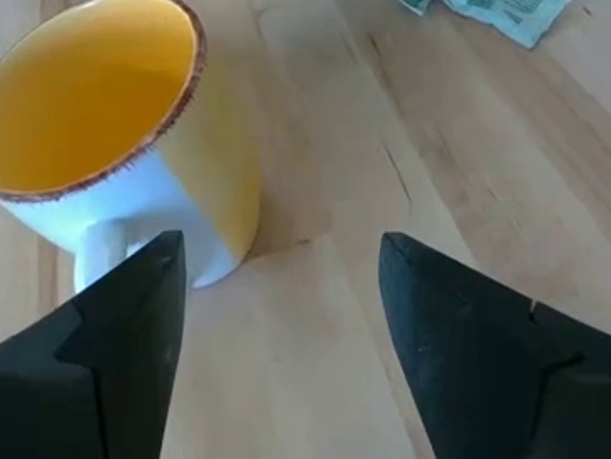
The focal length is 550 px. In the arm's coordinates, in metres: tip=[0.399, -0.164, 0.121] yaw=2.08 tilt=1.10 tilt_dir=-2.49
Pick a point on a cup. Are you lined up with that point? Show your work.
Cup: at (97, 191)
Spot straight below the gripper: (352, 416)
Error right in the image: about -0.053 m
Error up in the image: about 0.035 m
Image right, in the arm's axes = (cos(yaw), sin(yaw)) = (cos(2.08), sin(2.08)) = (-0.487, 0.873)
Image up, in the arm's axes = (-sin(yaw), cos(yaw)) = (-0.873, -0.487)
Move = error right * image right + error up * image up = -0.053 * (-0.487, 0.873) + 0.035 * (-0.873, -0.487) = (-0.005, -0.063) m
Target = tip + move = (0.399, -0.164) + (-0.005, -0.063) = (0.394, -0.227) m
Length of the move = sqrt((-0.005)^2 + (-0.063)^2) = 0.063 m
Lined up (within 0.02 m)? 0.063 >= 0.02, so no
